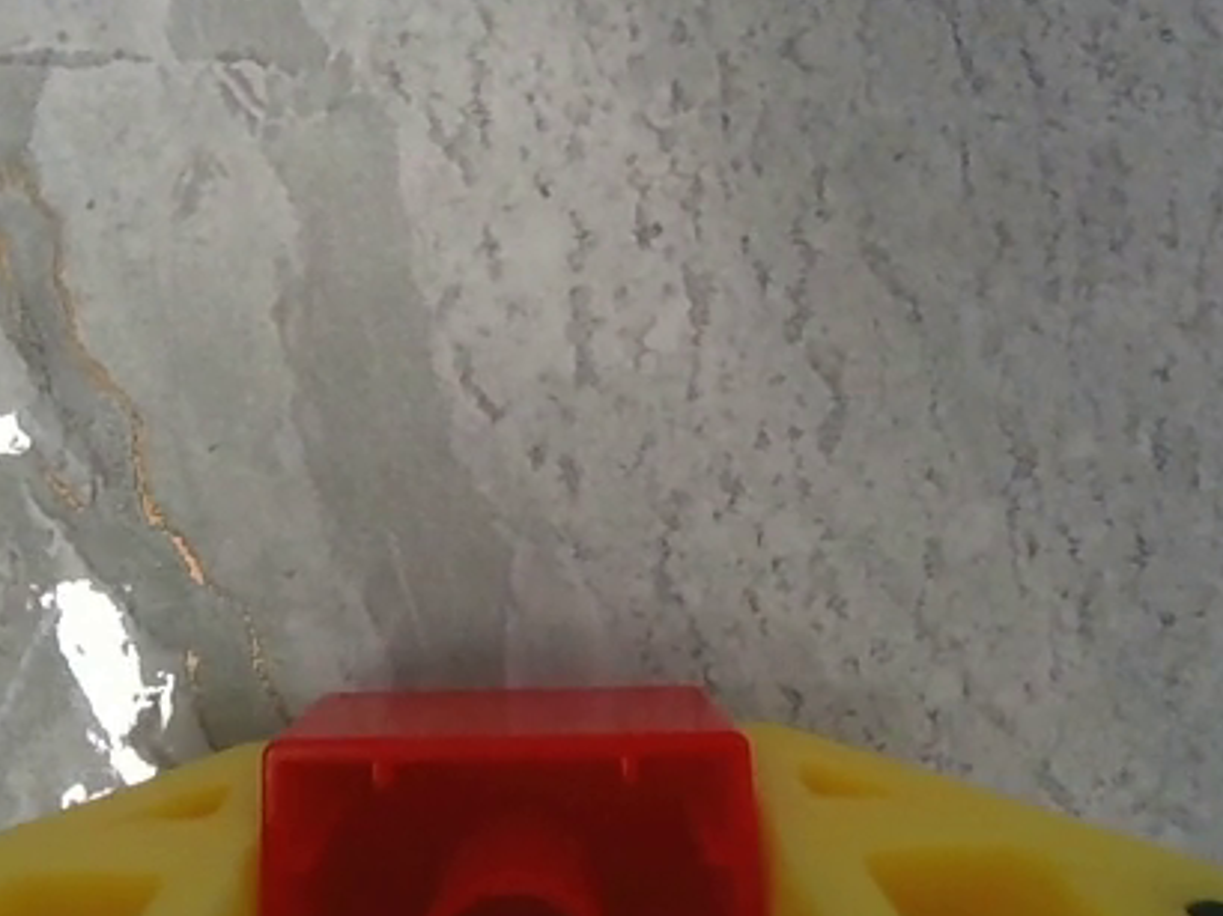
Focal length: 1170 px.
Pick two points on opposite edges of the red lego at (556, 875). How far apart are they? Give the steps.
Real span ≈ 3.3 cm
Edge pixels: (263, 875), (762, 875)
Span in the image = 762 − 263 = 499 px
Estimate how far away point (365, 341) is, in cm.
10.3
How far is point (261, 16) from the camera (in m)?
0.107
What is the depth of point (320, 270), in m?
0.104
